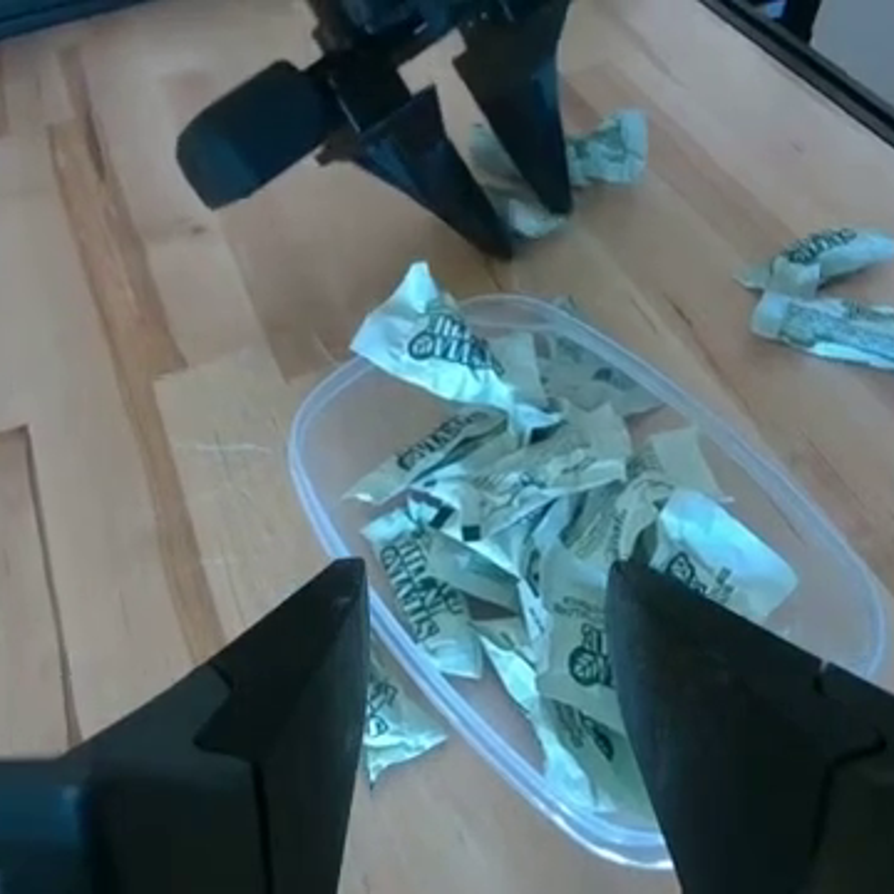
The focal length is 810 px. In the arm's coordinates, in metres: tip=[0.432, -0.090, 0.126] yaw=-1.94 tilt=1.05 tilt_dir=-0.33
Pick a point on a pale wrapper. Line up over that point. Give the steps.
Pale wrapper: at (843, 331)
Spot straight below the gripper: (492, 830)
Gap right in the picture ≈ 0.126 m
Gap up in the picture ≈ 0.148 m
Picture right, in the arm's axes = (cos(yaw), sin(yaw)) = (cos(-1.94), sin(-1.94)) = (-0.361, -0.933)
Picture up, in the arm's axes = (-sin(yaw), cos(yaw)) = (0.933, -0.361)
Move = gap right × picture right + gap up × picture up = 0.126 × (-0.361, -0.933) + 0.148 × (0.933, -0.361) = (0.093, -0.171) m
New position = tip + move = (0.432, -0.090) + (0.093, -0.171) = (0.525, -0.261) m
Length of the move = √(0.093² + (-0.171)²) = 0.195 m
Lined up before the move (within 0.02 m)? 0.195 ≥ 0.02, so no
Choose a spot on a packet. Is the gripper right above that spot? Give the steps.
Packet: at (825, 257)
Spot straight below the gripper: (492, 830)
Gap right in the picture ≈ 0.132 m
Gap up in the picture ≈ 0.184 m
Picture right, in the arm's axes = (cos(yaw), sin(yaw)) = (cos(-1.94), sin(-1.94)) = (-0.361, -0.933)
Picture up, in the arm's axes = (-sin(yaw), cos(yaw)) = (0.933, -0.361)
Move = gap right × picture right + gap up × picture up = 0.132 × (-0.361, -0.933) + 0.184 × (0.933, -0.361) = (0.124, -0.190) m
New position = tip + move = (0.432, -0.090) + (0.124, -0.190) = (0.556, -0.280) m
Length of the move = √(0.124² + (-0.190)²) = 0.227 m
Lined up (within 0.02 m)? 0.227 ≥ 0.02, so no
